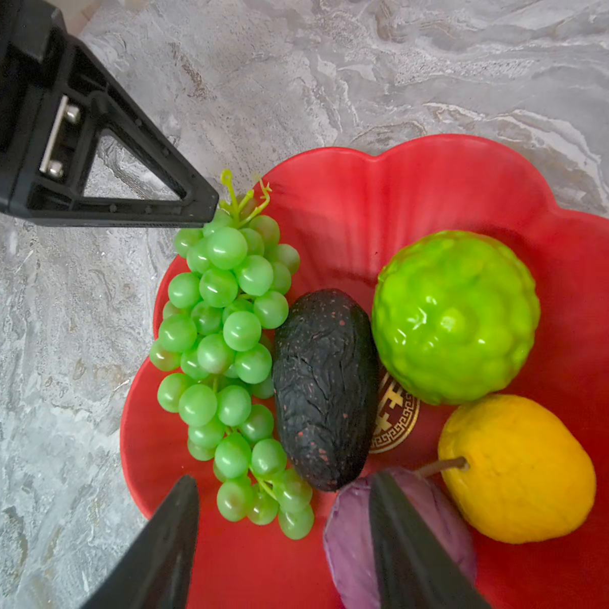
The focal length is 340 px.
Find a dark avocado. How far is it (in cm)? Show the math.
Position in the image: (325, 366)
Edges: (274, 387), (376, 392)
Size in the image = sqrt((376 - 274)^2 + (392 - 387)^2) = 102 px
Real size ≈ 4.7 cm
Depth = focal length * real size / size in the image = 340 * 4.7 / 102 = 15.7 cm
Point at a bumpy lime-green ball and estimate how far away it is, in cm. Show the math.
Position in the image: (457, 305)
Edges: (433, 234), (478, 397)
Size in the image = sqrt((478 - 433)^2 + (397 - 234)^2) = 169 px
Real size ≈ 6.5 cm
Depth = focal length * real size / size in the image = 340 * 6.5 / 169 = 13.1 cm
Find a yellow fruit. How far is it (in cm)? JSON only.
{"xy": [524, 491], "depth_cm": 11.4}
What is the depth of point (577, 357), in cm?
14.3
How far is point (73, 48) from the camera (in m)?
0.126
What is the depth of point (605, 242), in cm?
13.6
